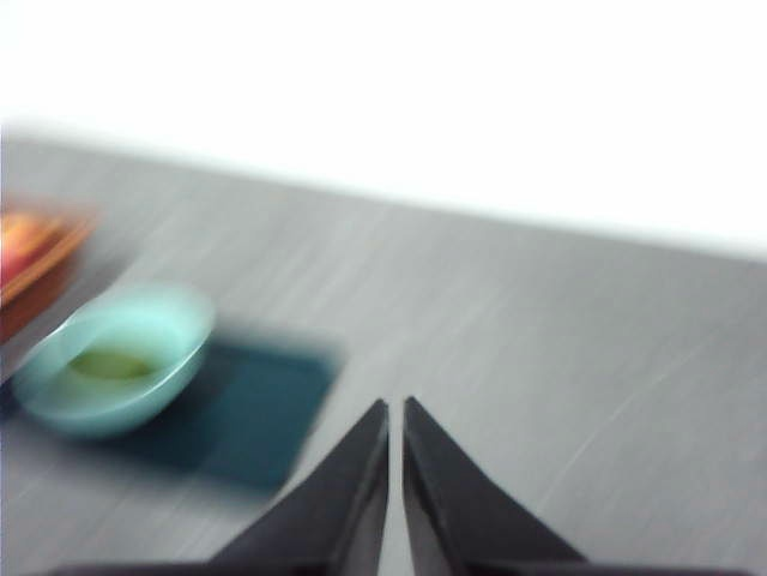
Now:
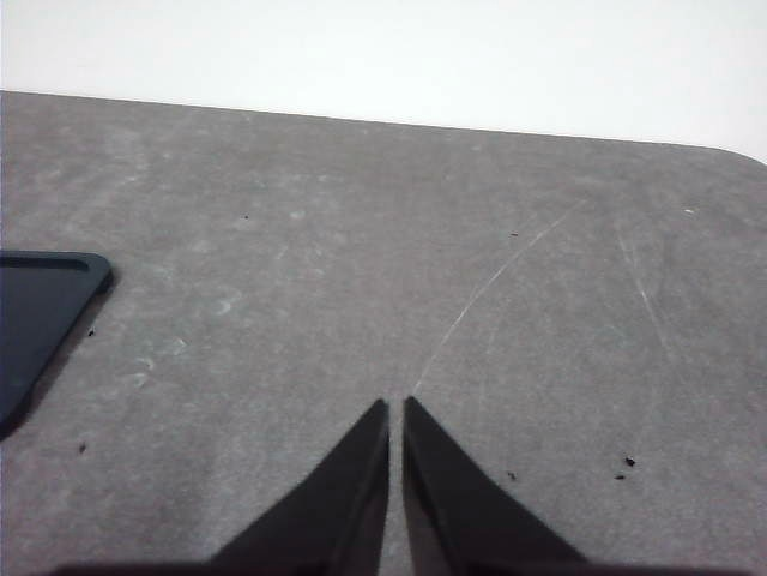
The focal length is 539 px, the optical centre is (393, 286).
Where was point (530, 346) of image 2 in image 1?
[639, 481]
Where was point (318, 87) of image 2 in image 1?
[493, 186]
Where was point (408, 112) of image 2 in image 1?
[569, 213]
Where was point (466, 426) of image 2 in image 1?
[576, 543]
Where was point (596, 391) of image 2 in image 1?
[685, 534]
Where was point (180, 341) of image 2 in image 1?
hidden
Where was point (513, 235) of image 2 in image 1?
[646, 364]
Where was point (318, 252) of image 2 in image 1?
[479, 360]
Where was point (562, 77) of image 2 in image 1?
[724, 200]
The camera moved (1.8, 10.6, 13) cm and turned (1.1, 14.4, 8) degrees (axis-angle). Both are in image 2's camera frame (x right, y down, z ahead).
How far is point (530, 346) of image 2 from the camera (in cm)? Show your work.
In image 1: (639, 481)
Lens distortion: small
Without the rotation = (639, 481) rotated by (-1.1, -14.4, -8) degrees = (514, 452)
Disparity in y = 452 − 346 = 106 px
Pixels from centre = 452 − 286 = 166 px
Depth = (focal length × move down − pixels from centre × move ahead) / disparity = (539 × 10.6 − 166 × 13) / 106 = (5713.4 − 2158) / 106 = 3555.4 / 106 = 33.5 cm
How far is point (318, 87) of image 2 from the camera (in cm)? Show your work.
In image 1: (493, 186)
Lens distortion: small
Without the rotation = (493, 186) rotated by (-1.1, -14.4, -8) degrees = (343, 194)
Disparity in y = 194 − 87 = 107 px
Pixels from centre = 194 − 286 = -92 px
Depth = (focal length × move down − pixels from centre × move ahead) / disparity = (539 × 10.6 − (-92) × 13) / 107 = (5713.4 − (-1196)) / 107 = 6909.4 / 107 = 64.6 cm
